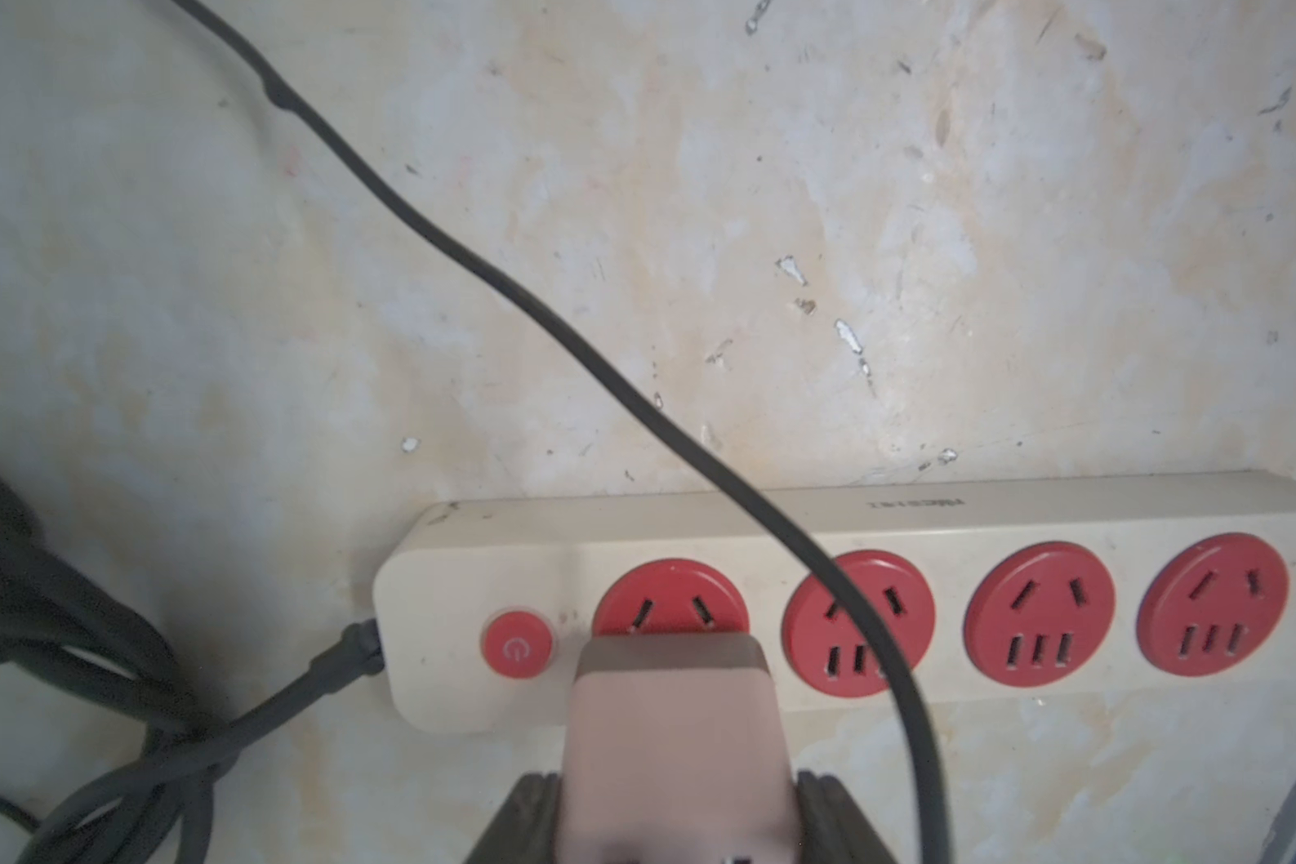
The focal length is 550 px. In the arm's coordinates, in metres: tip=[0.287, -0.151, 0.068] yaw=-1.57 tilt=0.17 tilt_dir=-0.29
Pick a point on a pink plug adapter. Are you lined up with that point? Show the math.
Pink plug adapter: at (676, 774)
Going straight down, the gripper lands at: (659, 786)
Error right in the image ≈ 0.002 m
Error up in the image ≈ 0.010 m
Image right, in the arm's axes = (cos(yaw), sin(yaw)) = (cos(-1.57), sin(-1.57)) = (0.001, -1.000)
Image up, in the arm's axes = (-sin(yaw), cos(yaw)) = (1.000, 0.001)
Move = error right · image right + error up · image up = 0.002 · (0.001, -1.000) + 0.010 · (1.000, 0.001) = (0.010, -0.002) m
Target = tip + move = (0.287, -0.151) + (0.010, -0.002) = (0.297, -0.153) m
Length of the move = √(0.010² + (-0.002)²) = 0.010 m
Lined up (within 0.02 m)? 0.010 < 0.02, so yes
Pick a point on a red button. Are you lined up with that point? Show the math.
Red button: at (516, 646)
Going straight down, the gripper lands at: (659, 786)
Error right in the image ≈ -0.030 m
Error up in the image ≈ 0.006 m
Image right, in the arm's axes = (cos(yaw), sin(yaw)) = (cos(-1.57), sin(-1.57)) = (0.001, -1.000)
Image up, in the arm's axes = (-sin(yaw), cos(yaw)) = (1.000, 0.001)
Move = error right · image right + error up · image up = -0.030 · (0.001, -1.000) + 0.006 · (1.000, 0.001) = (0.006, 0.030) m
Target = tip + move = (0.287, -0.151) + (0.006, 0.030) = (0.293, -0.121) m
Length of the move = √(0.006² + 0.030²) = 0.031 m
Lined up (within 0.02 m)? 0.031 ≥ 0.02, so no
